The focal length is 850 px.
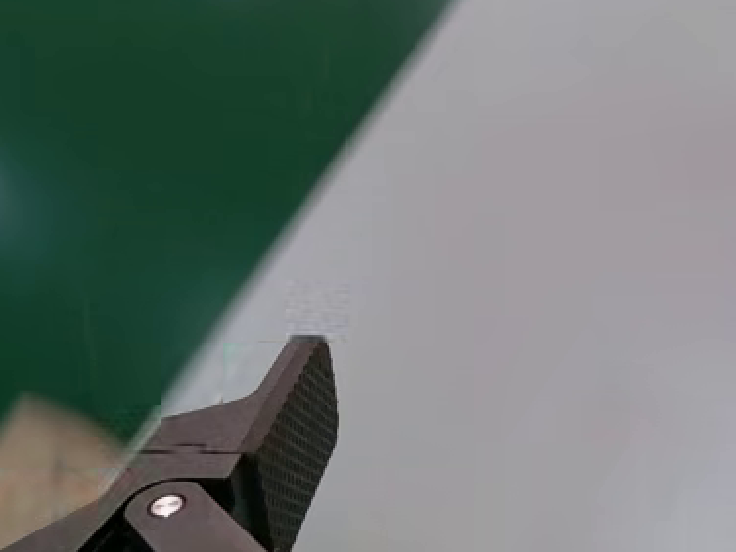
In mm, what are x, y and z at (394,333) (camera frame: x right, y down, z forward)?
(17, 33, 484)

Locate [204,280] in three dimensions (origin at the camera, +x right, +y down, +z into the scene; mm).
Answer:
(-88, 4, 511)

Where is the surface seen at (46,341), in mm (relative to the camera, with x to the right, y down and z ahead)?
(-173, 38, 518)

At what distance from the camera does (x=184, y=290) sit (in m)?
0.512

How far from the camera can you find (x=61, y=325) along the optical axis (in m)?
0.519

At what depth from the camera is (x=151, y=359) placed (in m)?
0.504

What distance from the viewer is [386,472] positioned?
1.533 ft

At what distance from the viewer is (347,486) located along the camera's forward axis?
0.470 metres

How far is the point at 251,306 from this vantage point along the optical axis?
19.75 inches

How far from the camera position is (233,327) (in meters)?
0.500

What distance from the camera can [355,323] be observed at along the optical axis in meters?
0.489

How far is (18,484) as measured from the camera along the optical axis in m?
0.499
